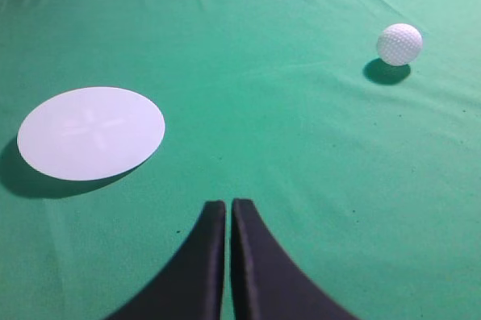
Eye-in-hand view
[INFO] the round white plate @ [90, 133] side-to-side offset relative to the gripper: Left: 0.11 metres.
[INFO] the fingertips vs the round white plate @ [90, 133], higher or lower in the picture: Lower.
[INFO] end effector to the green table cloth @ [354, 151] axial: 0.18 metres.
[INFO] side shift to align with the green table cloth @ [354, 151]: Right: 0.10 metres.
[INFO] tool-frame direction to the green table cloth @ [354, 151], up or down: Down.
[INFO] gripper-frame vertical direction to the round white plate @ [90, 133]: Down.
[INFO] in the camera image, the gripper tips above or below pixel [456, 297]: Above.
